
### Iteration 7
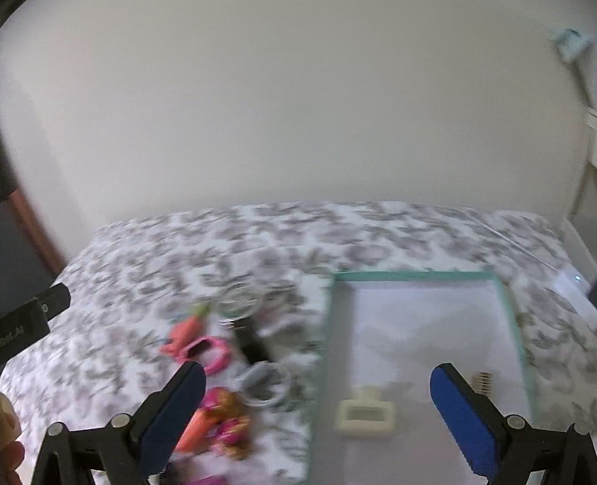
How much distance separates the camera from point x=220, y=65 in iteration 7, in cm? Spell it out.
forty-five centimetres

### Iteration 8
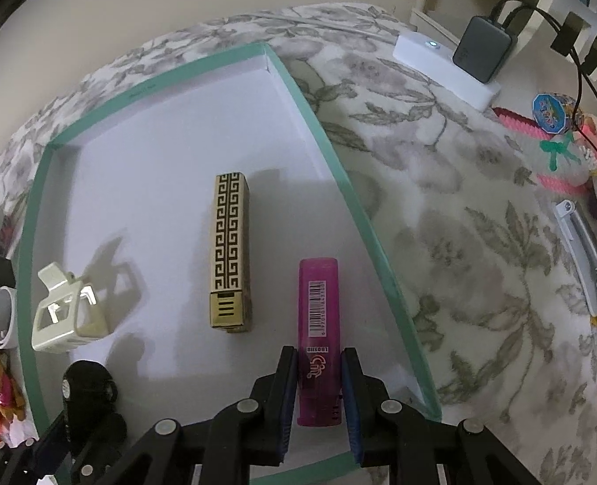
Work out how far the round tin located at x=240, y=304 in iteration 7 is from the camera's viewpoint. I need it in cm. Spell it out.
thirty-three centimetres
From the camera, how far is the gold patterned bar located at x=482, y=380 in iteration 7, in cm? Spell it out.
twenty centimetres
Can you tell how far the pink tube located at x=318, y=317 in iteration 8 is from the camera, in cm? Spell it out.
twelve centimetres
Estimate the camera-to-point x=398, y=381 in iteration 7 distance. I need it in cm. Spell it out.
twenty-four centimetres
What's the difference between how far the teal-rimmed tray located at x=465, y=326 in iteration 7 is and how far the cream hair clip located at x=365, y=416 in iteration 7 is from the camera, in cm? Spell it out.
seven centimetres
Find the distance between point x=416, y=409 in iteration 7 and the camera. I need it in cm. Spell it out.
twenty-one centimetres
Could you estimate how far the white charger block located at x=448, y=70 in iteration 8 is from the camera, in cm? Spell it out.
twenty centimetres
